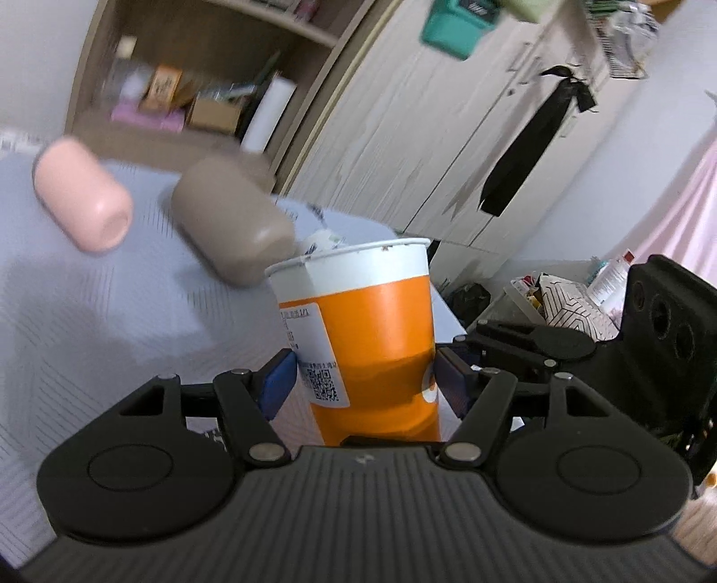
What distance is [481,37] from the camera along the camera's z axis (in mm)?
557

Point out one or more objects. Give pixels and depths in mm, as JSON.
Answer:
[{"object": "pink cup", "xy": [83, 197], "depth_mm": 172}, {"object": "brown cup", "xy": [233, 220], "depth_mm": 239}]

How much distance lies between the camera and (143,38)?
51.7cm

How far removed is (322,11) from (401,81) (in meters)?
0.297

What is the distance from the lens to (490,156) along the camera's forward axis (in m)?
0.851

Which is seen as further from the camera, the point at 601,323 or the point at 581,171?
the point at 581,171

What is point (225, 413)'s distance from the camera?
7.4 centimetres

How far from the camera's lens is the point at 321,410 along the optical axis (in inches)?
5.27

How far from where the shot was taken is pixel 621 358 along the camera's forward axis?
0.146 metres

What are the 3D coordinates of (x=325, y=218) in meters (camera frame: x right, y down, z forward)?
(-0.051, -0.080, 0.457)

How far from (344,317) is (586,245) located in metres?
1.398

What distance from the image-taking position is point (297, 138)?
0.655 m

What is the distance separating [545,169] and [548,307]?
64.3cm

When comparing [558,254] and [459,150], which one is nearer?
[459,150]

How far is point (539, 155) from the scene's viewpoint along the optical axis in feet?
2.429

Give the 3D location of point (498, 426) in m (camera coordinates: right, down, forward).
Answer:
(0.031, 0.035, 0.067)

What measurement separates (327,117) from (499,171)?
1.554 feet

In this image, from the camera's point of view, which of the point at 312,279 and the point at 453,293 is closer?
the point at 312,279
